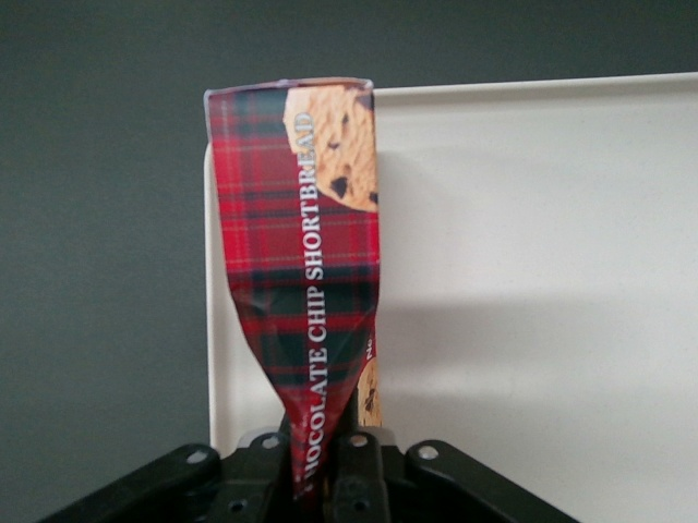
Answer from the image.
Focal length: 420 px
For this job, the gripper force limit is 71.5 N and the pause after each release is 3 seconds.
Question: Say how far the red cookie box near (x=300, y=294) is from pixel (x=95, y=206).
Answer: 0.19 m

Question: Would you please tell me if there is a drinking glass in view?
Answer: No, there isn't.

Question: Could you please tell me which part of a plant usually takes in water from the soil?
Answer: The roots

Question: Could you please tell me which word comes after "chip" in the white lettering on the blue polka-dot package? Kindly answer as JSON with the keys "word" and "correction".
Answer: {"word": "SHORTBREAD", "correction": "The package has a red tartan pattern, not blue polka dots."}

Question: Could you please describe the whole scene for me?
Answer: A black gripper is holding a red tartan package of chocolate chip shortbread, which is pinched in at its lower end. Behind it is a white, shallow tray with a raised rim, resting on a plain dark grey-green surface.

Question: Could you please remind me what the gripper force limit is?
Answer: 71.5 N

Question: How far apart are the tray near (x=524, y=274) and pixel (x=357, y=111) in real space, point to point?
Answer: 0.15 m

